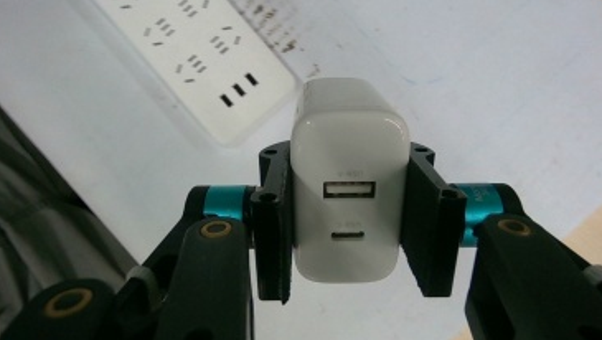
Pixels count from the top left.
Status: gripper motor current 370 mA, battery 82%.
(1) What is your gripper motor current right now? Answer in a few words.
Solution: 370 mA
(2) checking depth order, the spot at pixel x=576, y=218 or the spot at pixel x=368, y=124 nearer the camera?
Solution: The spot at pixel x=368, y=124
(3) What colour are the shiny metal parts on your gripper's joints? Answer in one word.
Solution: Teal
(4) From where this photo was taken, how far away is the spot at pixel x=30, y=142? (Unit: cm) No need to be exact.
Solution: 33 cm
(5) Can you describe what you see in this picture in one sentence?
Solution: My black gripper is holding a white charger with two USB ports above a pale surface, with a white power strip lying nearby.
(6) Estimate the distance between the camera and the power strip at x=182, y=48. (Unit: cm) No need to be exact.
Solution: 31 cm
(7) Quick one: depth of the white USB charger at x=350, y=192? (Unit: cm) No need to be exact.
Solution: 10 cm
